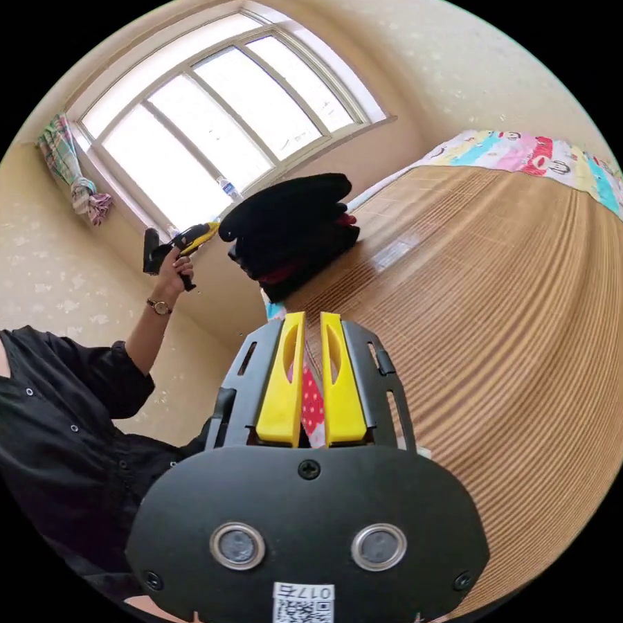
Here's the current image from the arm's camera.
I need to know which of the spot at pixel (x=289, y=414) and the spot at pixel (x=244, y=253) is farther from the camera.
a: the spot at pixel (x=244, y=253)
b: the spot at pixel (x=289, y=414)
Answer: a
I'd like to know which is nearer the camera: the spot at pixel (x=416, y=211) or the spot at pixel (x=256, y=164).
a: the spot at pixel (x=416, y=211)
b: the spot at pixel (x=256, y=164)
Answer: a
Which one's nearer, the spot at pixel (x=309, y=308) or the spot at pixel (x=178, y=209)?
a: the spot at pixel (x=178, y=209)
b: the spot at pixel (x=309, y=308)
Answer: b
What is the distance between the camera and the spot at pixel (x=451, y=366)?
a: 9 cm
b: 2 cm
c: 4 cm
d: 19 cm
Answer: d
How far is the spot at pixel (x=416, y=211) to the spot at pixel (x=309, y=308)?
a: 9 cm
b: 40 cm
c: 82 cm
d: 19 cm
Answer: b
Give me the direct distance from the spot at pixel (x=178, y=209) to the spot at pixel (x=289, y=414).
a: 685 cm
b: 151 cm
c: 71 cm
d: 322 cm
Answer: b
